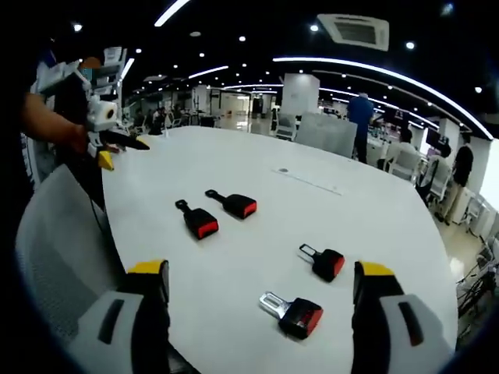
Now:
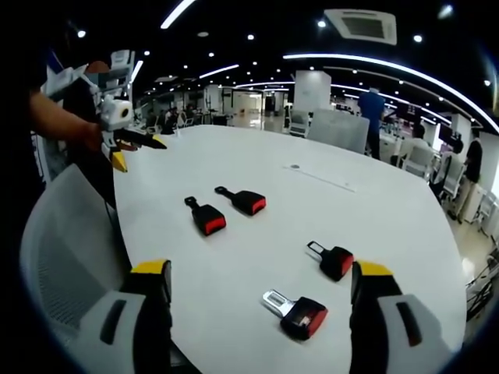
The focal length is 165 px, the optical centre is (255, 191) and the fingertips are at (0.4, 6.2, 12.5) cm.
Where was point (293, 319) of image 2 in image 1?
[291, 319]
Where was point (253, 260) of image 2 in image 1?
[247, 263]
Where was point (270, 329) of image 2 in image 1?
[267, 330]
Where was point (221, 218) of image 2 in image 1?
[214, 222]
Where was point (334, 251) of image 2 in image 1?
[326, 253]
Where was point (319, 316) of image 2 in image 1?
[315, 316]
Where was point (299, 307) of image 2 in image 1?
[296, 307]
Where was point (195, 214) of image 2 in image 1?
[187, 218]
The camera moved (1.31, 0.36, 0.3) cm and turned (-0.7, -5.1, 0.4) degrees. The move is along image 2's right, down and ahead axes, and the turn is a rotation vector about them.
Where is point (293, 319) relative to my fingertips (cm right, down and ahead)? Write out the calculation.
In image 1: (291, 319)
Lens distortion: noticeable, but triangulation still works here
Corrected for the turn = (291, 319) rotated by (0.7, 5.1, -0.4) degrees = (307, 319)
Disparity in x = 307 - 293 = 14 px
Pixels from centre = 307 - 255 = 52 px
Depth = (focal length * move right - pixels from centre * move ahead) / disparity = (165 * 1.31 - 52 * 0.3) / 14 = (216.15 - 15.6) / 14 = 200.55 / 14 = 14.3 cm
Right of the camera: about 4.3 cm
Down from the camera: about 14.6 cm
Offset = (right, down, depth) - fingertips = (4.3, 14.6, 14.3) - (0.4, 6.2, 12.5) = (3.9, 8.4, 1.8) cm
Between the fingers? no
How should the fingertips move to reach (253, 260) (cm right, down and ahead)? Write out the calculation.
In image 1: (247, 263)
Lens distortion: small
Corrected for the turn = (247, 263) rotated by (0.7, 5.1, -0.4) degrees = (262, 261)
Disparity in x = 262 - 253 = 9 px, too small to triangulate
Estimated depth: about 25.4 cm
Right of the camera: about -0.2 cm
Down from the camera: about 11.3 cm
Offset = (right, down, depth) - fingertips = (-0.2, 11.3, 25.4) - (0.4, 6.2, 12.5) = (-0.6, 5.1, 12.9) cm
Between the fingers? no
